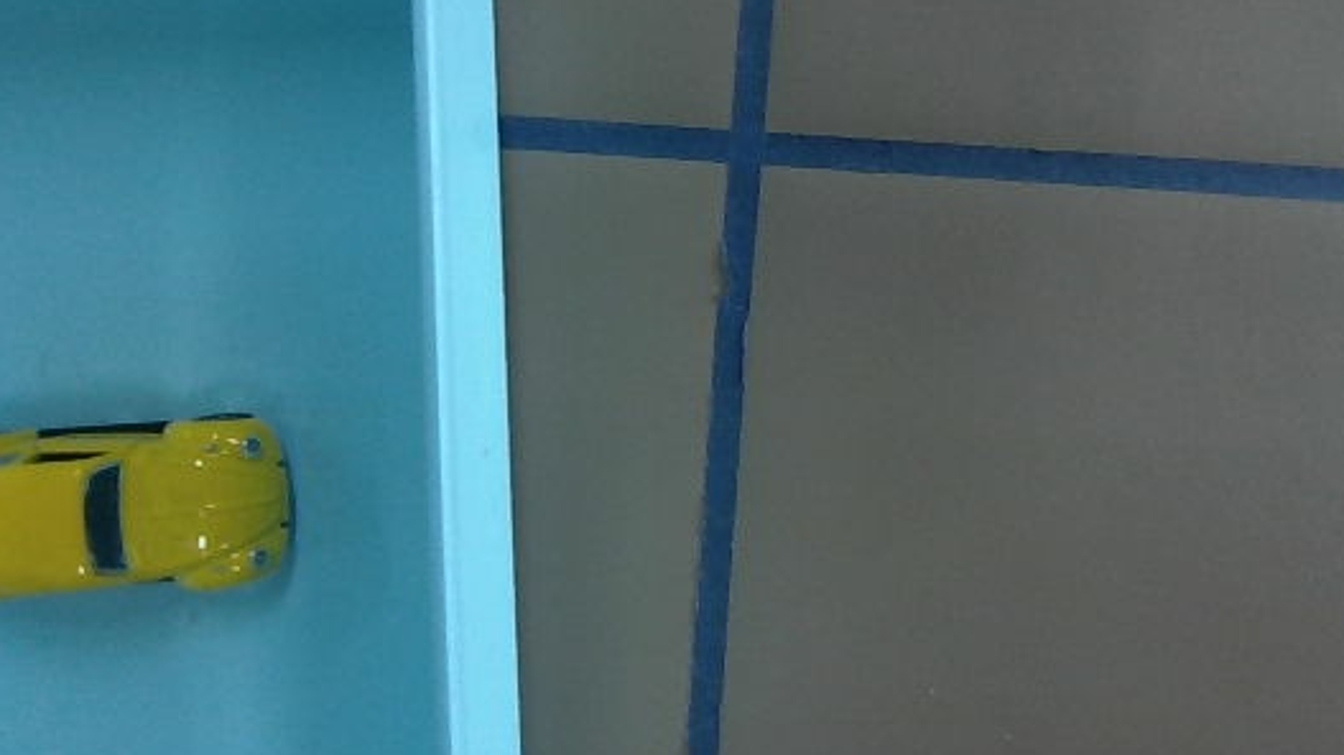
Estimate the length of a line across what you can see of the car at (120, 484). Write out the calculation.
Actual size ≈ 4.5 cm
Edge pixels: (119, 425), (124, 586)
Size in the image = √((124 − 119)² + (586 − 425)²) = 161 px
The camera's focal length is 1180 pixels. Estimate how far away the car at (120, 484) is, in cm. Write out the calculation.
Distance = focal length × actual size / size in the image = 1180 × 4.5 / 161 = 33.0 cm
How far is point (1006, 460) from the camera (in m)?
0.360
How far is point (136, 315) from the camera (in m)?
0.355
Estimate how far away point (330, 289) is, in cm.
35.4
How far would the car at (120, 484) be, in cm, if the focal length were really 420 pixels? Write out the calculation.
Distance = focal length × actual size / size in the image = 420 × 4.5 / 161 = 11.7 cm
